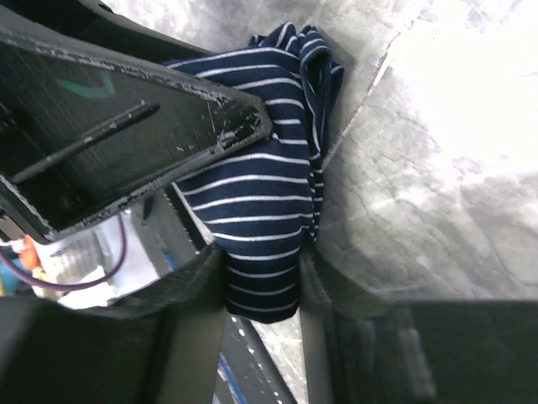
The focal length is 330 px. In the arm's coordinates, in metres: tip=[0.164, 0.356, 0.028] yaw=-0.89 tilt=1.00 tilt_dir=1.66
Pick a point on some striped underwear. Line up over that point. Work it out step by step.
Striped underwear: at (258, 198)
Where the gripper would land: (294, 230)
Gap right in the image ≈ 0.021 m (measured parallel to the ground, though from here the point appears left of the landing spot)
Gap up in the image ≈ 0.031 m
Image right, in the arm's axes = (cos(yaw), sin(yaw)) = (cos(-0.89), sin(-0.89)) = (0.629, -0.777)
Image up, in the arm's axes = (-sin(yaw), cos(yaw)) = (0.777, 0.629)
Move = gap right * image right + gap up * image up = 0.021 * (0.629, -0.777) + 0.031 * (0.777, 0.629) = (0.037, 0.003) m
Goal = tip + move = (0.164, 0.356) + (0.037, 0.003) = (0.201, 0.359) m
Distance to move = sqrt(0.037^2 + 0.003^2) = 0.037 m
Lined up before the move (within 0.02 m)? 0.037 >= 0.02, so no
